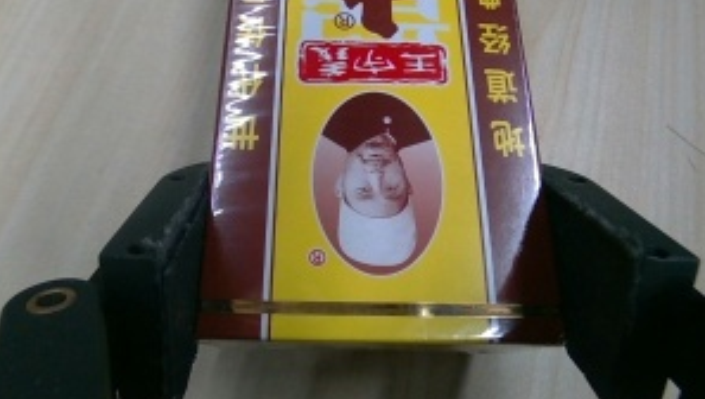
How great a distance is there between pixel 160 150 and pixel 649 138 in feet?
0.43

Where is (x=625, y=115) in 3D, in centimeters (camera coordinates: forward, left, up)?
(14.7, -7.6, 2.4)

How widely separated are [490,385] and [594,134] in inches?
2.90

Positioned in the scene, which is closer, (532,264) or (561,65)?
(532,264)

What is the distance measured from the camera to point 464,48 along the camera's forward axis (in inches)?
3.48

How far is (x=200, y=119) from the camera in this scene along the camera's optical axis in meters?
0.13

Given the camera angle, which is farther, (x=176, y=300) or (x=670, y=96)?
(x=670, y=96)

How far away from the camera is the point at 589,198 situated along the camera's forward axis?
79mm

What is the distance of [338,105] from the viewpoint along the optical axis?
0.272ft

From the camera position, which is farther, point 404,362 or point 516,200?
point 404,362

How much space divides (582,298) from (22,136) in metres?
0.13

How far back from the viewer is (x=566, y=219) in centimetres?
7.9

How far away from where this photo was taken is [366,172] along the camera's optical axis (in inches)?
3.13

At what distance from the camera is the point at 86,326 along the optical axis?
5.7 centimetres

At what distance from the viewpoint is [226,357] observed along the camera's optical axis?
11.6 centimetres

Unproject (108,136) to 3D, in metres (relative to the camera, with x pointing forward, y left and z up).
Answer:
(0.131, 0.064, 0.016)
